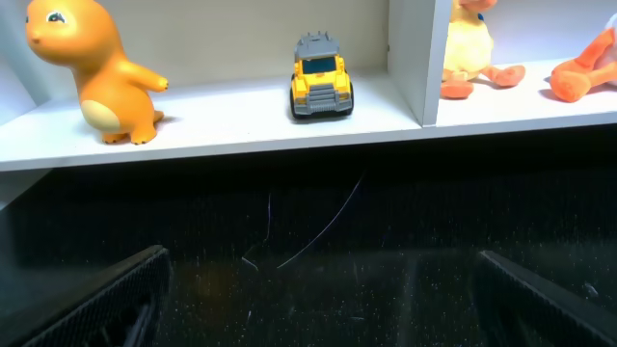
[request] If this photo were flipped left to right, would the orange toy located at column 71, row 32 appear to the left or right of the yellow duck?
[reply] right
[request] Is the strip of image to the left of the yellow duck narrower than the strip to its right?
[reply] no
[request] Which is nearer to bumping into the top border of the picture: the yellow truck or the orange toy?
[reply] the orange toy
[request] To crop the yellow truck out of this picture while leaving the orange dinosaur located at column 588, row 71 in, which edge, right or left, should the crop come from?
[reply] left
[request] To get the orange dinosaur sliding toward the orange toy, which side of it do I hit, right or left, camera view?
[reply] right
